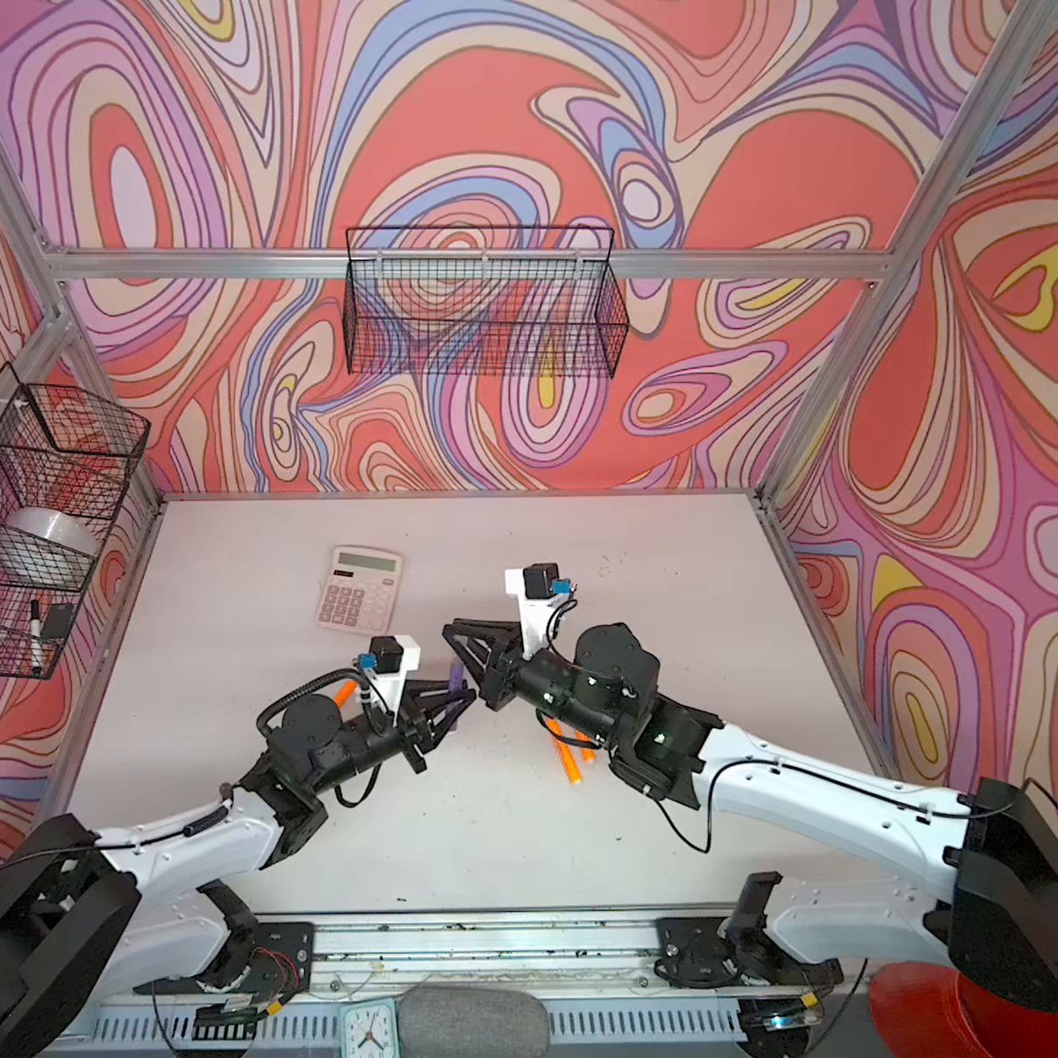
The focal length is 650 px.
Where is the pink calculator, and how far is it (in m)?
(357, 593), 1.063 m
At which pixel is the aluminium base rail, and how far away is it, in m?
(577, 954), 0.760 m
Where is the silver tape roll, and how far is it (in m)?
(66, 532), 0.746 m
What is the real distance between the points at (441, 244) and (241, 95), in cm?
30.8
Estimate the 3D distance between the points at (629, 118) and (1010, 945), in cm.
91.4
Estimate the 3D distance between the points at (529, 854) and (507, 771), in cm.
11.1
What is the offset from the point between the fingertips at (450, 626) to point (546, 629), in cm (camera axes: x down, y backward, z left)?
-0.4, 5.9, -9.5
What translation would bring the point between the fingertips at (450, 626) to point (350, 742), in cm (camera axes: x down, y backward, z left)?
11.8, 4.0, 10.6
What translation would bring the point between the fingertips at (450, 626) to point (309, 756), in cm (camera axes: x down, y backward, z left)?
11.4, 9.8, 13.8
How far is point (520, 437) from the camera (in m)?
1.194
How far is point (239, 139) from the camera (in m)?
0.829
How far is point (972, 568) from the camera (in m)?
0.803
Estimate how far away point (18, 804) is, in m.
0.852
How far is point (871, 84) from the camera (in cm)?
79.2
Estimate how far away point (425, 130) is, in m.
0.832
